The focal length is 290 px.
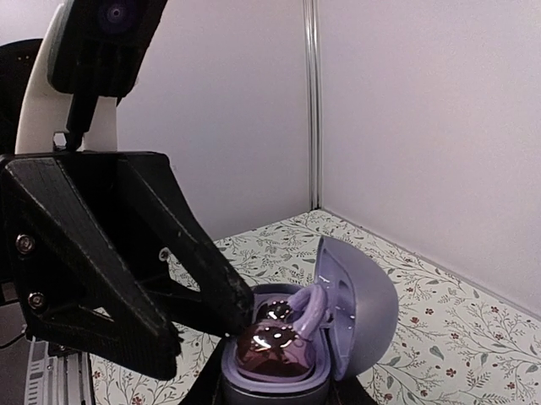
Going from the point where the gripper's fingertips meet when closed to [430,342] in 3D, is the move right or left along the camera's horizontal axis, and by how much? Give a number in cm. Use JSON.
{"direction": "right", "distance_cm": 26.0}

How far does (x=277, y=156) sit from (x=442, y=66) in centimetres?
52.6

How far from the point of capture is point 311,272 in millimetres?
602

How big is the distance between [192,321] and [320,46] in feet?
2.852

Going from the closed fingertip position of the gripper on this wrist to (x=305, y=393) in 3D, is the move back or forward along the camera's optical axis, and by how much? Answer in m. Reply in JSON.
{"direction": "back", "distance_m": 0.037}

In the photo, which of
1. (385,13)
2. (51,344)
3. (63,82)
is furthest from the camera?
(385,13)

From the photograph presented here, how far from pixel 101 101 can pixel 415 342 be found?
0.502 m

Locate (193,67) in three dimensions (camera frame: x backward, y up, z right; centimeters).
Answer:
(-64.9, 33.5, -19.5)

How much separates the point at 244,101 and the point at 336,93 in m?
0.262

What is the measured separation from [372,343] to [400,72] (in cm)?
67.3

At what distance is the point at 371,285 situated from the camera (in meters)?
0.067

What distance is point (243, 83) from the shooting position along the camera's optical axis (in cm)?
73.2

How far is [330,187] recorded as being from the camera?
2.914 feet

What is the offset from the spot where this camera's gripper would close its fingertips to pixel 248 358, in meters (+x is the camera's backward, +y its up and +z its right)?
(0.031, 0.014, -0.007)

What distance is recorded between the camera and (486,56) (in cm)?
39.1

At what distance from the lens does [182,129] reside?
0.688 metres

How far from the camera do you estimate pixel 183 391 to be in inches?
13.22

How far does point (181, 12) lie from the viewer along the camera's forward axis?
0.583 metres

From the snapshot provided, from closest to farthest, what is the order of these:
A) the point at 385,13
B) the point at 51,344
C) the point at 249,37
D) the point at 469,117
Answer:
1. the point at 51,344
2. the point at 469,117
3. the point at 385,13
4. the point at 249,37

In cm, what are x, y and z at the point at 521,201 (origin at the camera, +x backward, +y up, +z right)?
(-39.6, 0.0, 46.8)

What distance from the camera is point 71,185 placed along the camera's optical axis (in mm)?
71

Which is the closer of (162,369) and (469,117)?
(162,369)

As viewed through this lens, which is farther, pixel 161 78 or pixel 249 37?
pixel 249 37

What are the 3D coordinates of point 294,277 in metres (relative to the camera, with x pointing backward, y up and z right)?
(-0.594, -0.161, 0.049)

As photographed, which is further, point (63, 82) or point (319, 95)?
point (319, 95)

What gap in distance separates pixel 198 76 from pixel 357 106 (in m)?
0.423

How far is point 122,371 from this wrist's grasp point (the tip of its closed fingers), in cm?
41.6
